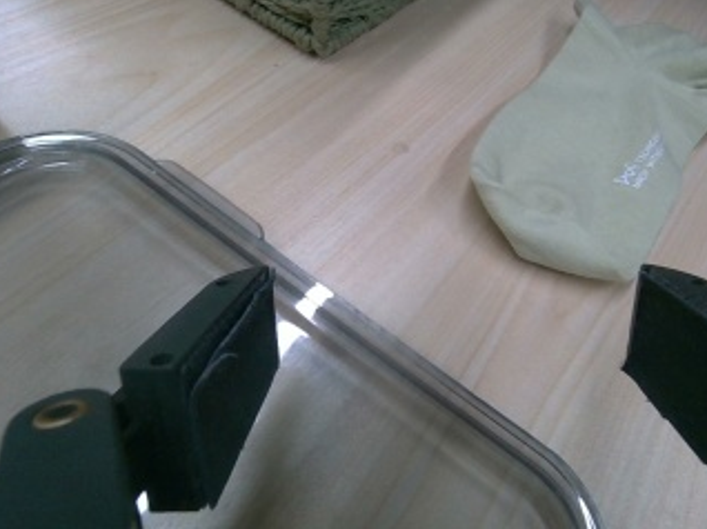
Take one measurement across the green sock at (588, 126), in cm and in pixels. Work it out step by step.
Real span ≈ 7.6 cm
Edges: (527, 87), (679, 184)
Span in the image = √((679 - 527)² + (184 - 87)²) = 180 px
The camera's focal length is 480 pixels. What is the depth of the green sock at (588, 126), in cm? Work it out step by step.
Distance = focal length × real span / span in the image = 480 × 7.6 / 180 = 20.3 cm
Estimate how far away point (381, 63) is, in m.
0.20
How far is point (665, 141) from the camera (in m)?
0.21
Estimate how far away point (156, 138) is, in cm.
16.0
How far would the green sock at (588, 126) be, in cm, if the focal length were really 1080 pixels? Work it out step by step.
Distance = focal length × real span / span in the image = 1080 × 7.6 / 180 = 45.6 cm
